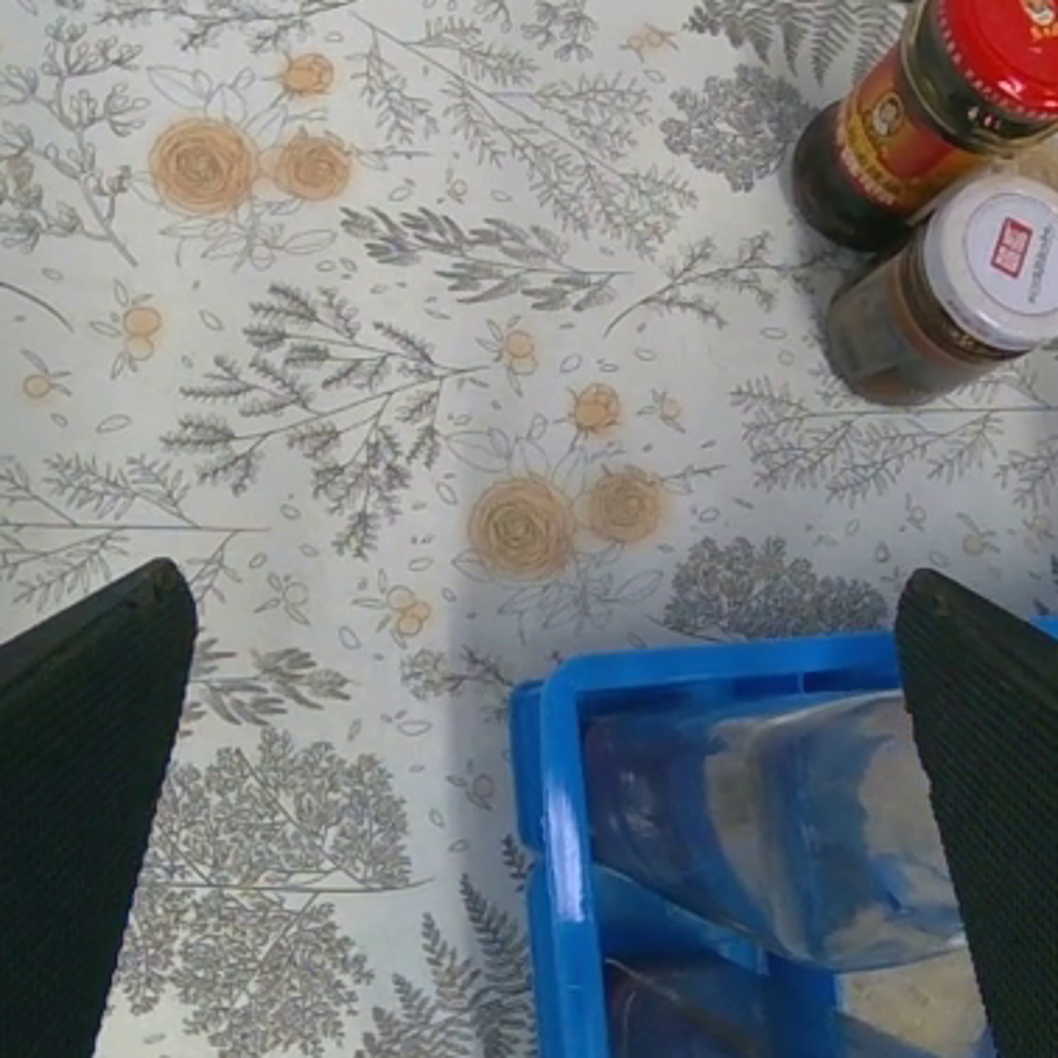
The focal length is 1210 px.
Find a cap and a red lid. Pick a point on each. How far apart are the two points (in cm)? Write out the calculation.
Cap: pixel (1009, 253), depth ≈ 41.0 cm
Red lid: pixel (1034, 15), depth ≈ 38.6 cm
Difference across the image ≈ 7.3 cm
Depth difference = 41.0 - 38.6 = 2.4 cm
Distance = √(difference across the image² + depth difference²) = √(7.3² + 2.4²) = 7.7 cm
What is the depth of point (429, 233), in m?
0.468
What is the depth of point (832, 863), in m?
0.249
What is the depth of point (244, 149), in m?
0.459
